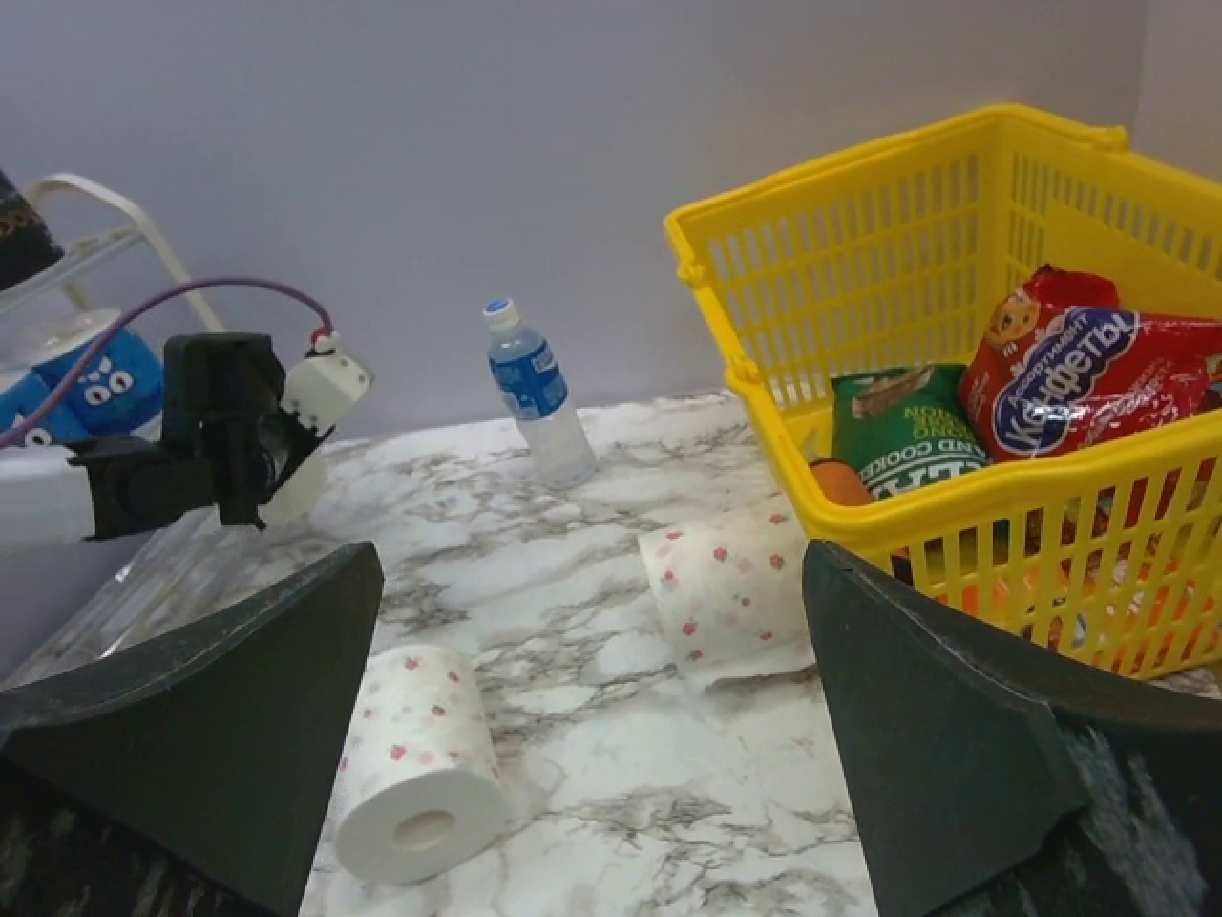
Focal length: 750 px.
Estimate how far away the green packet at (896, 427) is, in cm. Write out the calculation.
Physical span ~ 10.7 cm
Edges: (834, 445), (961, 410)
Span in the image = sqrt((961 - 834)**2 + (445 - 410)**2) = 132 px
Distance from the camera = focal length * physical span / span in the image = 750 * 10.7 / 132 = 60.8 cm
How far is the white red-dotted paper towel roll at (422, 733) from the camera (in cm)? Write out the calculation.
Physical span ~ 15.1 cm
Edges: (422, 646), (422, 877)
Span in the image = 877 - 646 = 231 px
Distance from the camera = focal length * physical span / span in the image = 750 * 15.1 / 231 = 49.0 cm
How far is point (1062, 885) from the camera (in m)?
0.067
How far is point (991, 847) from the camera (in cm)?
7.5
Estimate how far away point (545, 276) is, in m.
0.834
